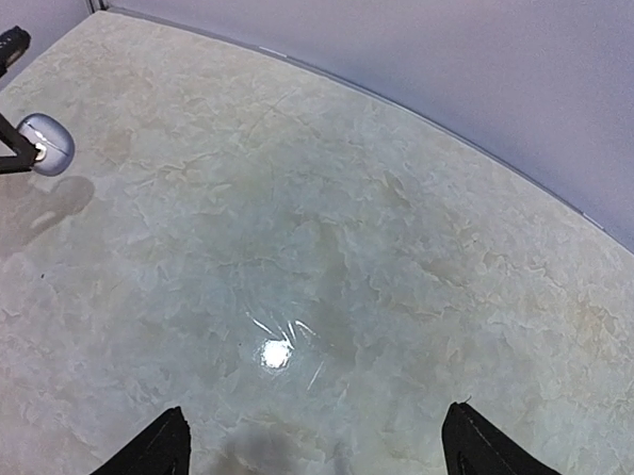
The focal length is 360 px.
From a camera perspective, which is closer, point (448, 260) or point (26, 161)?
point (26, 161)

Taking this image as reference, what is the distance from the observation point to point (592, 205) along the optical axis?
403mm

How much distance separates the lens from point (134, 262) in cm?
30.9

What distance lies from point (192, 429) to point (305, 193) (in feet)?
0.80

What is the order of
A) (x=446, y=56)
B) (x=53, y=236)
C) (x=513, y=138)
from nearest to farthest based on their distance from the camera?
1. (x=53, y=236)
2. (x=446, y=56)
3. (x=513, y=138)

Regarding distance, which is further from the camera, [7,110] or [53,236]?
[7,110]

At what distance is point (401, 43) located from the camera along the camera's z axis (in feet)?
1.23

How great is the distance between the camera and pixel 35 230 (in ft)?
1.00

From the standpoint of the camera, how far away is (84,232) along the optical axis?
12.36 inches

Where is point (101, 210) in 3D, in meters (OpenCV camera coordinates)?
(-0.220, -0.028, 0.327)

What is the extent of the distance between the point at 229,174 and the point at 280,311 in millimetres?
151

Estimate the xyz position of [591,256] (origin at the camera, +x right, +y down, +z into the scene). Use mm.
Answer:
(361, 23, 383)

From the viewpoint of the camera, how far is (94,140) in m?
0.36

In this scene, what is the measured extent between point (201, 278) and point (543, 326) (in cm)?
35.4

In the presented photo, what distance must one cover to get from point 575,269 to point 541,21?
0.29 metres

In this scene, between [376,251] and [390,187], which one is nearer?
[376,251]

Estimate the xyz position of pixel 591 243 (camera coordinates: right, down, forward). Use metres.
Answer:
(0.370, 0.007, 0.393)

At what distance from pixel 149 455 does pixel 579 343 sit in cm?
43.3

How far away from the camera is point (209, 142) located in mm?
377

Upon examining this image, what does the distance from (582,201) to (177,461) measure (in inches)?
21.03

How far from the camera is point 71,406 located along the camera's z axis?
24.4 centimetres

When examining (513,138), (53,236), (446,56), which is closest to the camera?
(53,236)

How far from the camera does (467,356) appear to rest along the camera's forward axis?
311 millimetres
